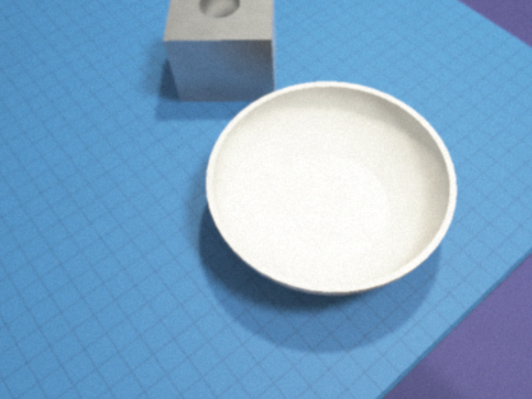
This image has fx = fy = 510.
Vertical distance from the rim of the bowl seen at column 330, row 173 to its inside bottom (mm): 37
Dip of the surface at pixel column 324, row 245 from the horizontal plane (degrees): 0
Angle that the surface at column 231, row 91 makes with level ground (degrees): 90
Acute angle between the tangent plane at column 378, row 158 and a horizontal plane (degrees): 34
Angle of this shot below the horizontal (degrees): 59
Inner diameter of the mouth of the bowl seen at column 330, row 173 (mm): 142
